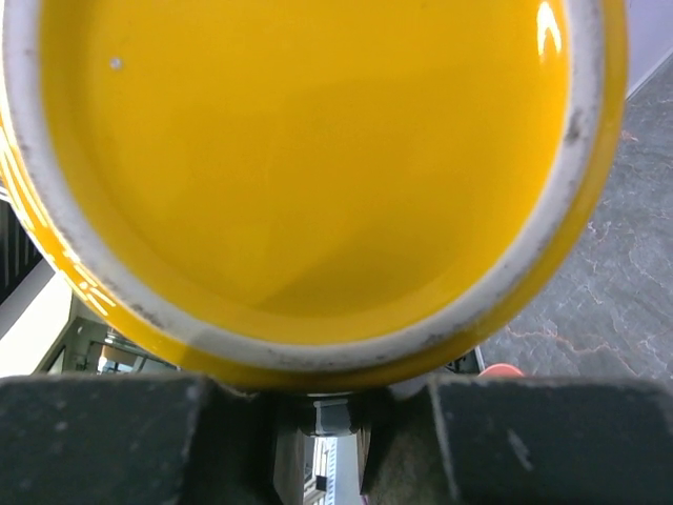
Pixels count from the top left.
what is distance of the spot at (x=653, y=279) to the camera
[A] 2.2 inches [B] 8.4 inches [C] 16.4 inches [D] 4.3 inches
C
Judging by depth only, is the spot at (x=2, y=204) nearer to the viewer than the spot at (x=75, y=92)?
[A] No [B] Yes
A
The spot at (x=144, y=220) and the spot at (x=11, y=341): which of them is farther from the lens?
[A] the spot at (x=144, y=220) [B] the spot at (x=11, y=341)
B
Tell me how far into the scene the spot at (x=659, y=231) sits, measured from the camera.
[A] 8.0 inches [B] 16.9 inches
B
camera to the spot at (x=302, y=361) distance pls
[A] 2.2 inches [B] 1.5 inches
A
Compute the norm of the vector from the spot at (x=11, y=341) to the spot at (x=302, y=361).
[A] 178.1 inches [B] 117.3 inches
A
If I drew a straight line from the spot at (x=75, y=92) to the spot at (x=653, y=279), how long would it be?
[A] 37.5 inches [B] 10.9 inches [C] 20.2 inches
C
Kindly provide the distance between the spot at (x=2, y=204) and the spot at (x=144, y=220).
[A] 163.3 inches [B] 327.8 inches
A
